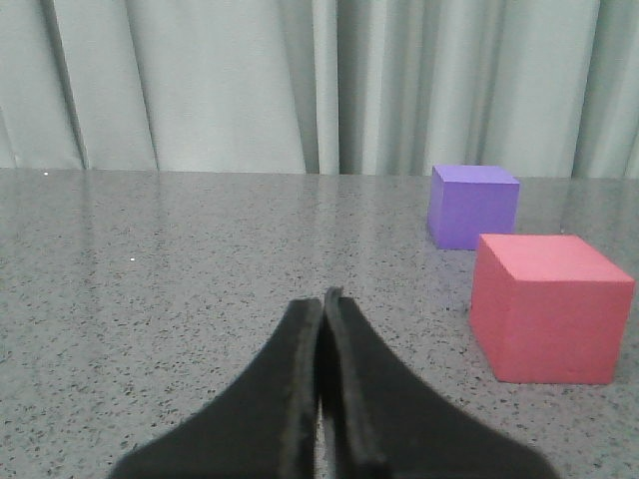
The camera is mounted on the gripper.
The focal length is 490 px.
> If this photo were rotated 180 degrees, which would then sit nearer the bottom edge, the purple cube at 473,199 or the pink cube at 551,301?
The purple cube.
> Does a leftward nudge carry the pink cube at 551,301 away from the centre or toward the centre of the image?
Toward the centre.
